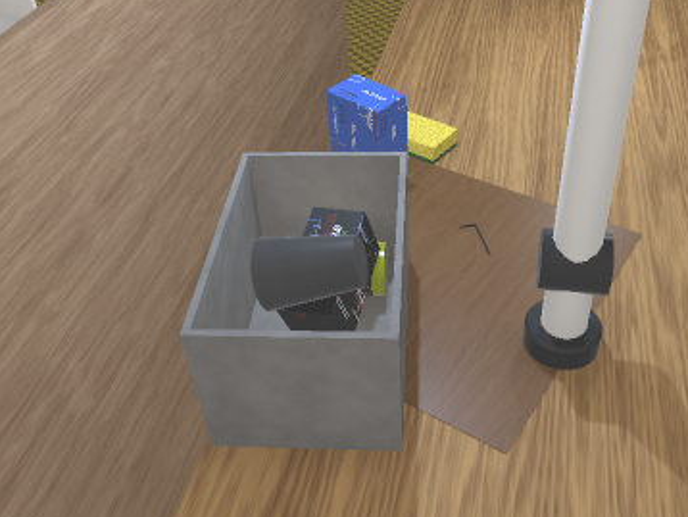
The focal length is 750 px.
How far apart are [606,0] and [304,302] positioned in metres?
0.406

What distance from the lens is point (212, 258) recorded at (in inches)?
30.29

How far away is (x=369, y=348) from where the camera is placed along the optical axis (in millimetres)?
682

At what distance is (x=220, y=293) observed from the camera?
794mm

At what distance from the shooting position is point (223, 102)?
1485mm

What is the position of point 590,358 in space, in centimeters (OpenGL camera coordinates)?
(27.7, -11.2, -83.9)

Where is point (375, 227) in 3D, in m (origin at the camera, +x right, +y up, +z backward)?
(0.041, 0.040, -0.965)

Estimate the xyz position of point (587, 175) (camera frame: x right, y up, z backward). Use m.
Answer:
(0.227, 0.077, -0.690)

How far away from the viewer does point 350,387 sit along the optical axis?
2.364 ft

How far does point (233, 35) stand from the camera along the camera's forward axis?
1491 mm

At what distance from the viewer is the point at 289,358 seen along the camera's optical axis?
700 mm

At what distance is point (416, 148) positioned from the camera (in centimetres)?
116.9

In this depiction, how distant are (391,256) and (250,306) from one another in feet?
0.650

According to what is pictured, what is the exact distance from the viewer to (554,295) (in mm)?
802
